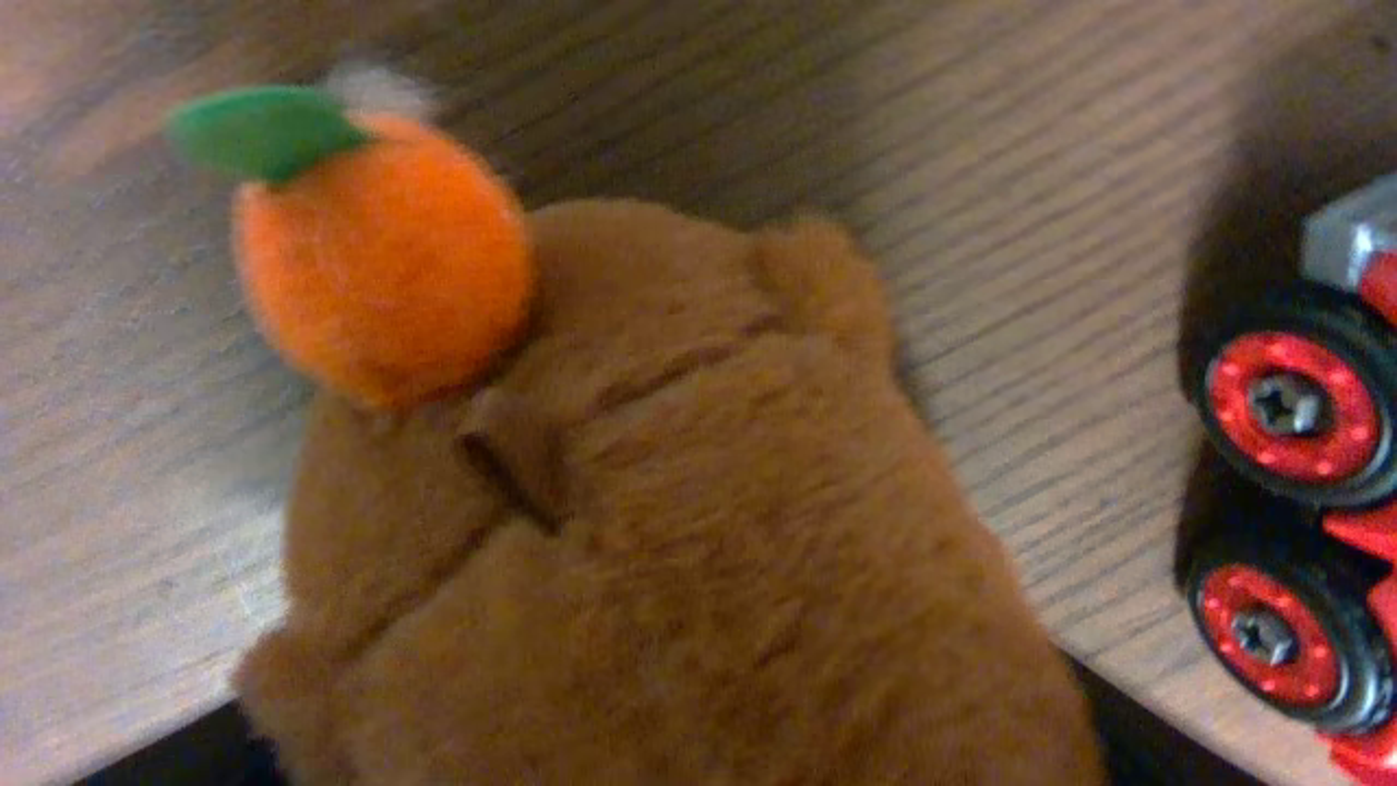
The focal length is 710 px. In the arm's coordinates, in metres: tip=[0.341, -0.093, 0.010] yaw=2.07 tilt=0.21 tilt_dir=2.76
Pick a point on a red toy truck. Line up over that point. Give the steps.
Red toy truck: at (1293, 374)
Going straight down, the gripper lands at: (667, 555)
Gap right in the image ≈ 0.089 m
Gap up in the image ≈ 0.034 m
Image right, in the arm's axes = (cos(yaw), sin(yaw)) = (cos(2.07), sin(2.07)) = (-0.479, 0.878)
Image up, in the arm's axes = (-sin(yaw), cos(yaw)) = (-0.878, -0.479)
Move = gap right × image right + gap up × image up = 0.089 × (-0.479, 0.878) + 0.034 × (-0.878, -0.479) = (-0.072, 0.062) m
Target = tip + move = (0.341, -0.093) + (-0.072, 0.062) = (0.269, -0.031) m
Length of the move = √((-0.072)² + 0.062²) = 0.095 m
Lined up before the move (within 0.02 m)? 0.095 ≥ 0.02, so no
